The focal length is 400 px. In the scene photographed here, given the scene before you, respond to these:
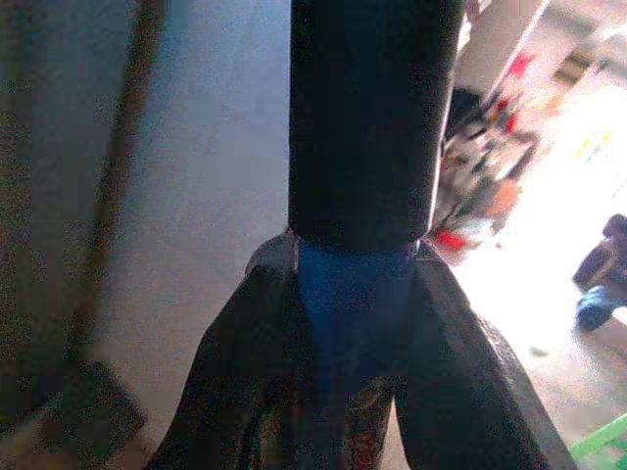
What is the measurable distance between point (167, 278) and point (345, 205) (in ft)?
2.25

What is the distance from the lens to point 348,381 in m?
0.07

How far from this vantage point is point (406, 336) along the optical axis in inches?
2.79

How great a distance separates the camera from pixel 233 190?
0.57 meters

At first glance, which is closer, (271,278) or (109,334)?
(271,278)

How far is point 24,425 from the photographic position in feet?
2.61

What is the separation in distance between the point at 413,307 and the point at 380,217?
1.9cm

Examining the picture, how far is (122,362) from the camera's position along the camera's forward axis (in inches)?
33.39

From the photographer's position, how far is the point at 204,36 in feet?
1.73

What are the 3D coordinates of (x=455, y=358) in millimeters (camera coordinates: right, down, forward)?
(22, 19, 61)

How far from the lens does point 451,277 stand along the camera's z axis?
7.0cm

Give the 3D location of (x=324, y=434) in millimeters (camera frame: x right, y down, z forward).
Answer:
(2, 39, 77)

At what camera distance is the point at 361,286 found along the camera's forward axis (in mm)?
66

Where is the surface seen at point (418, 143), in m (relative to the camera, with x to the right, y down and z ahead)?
(0.016, -0.013, 0.059)

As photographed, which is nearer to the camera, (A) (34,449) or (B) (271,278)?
(B) (271,278)

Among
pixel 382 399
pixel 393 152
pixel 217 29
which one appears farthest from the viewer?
pixel 217 29

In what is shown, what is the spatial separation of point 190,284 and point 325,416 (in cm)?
62.5

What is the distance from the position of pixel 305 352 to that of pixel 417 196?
0.03m

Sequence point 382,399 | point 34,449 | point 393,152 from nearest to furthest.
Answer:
1. point 393,152
2. point 382,399
3. point 34,449

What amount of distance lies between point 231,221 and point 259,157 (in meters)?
0.11

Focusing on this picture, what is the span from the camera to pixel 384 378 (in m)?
0.07

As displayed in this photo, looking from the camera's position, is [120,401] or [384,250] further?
[120,401]
